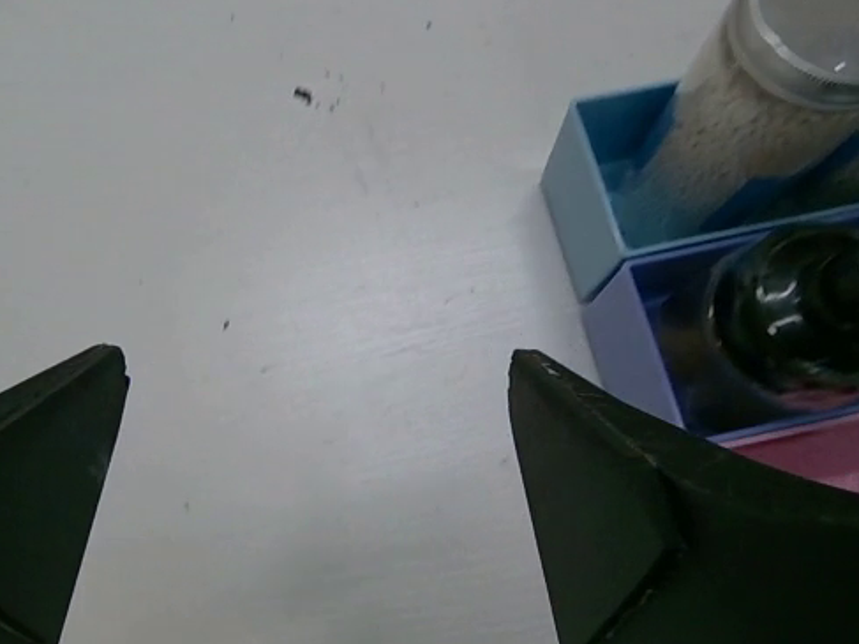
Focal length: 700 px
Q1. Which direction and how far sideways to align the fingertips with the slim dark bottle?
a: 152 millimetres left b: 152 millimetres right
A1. b

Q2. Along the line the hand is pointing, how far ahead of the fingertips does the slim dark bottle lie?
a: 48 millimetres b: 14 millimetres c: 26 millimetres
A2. a

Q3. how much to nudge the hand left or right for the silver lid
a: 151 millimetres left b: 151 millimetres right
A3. b

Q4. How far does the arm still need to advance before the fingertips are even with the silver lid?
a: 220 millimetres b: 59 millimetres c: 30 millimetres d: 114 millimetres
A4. d

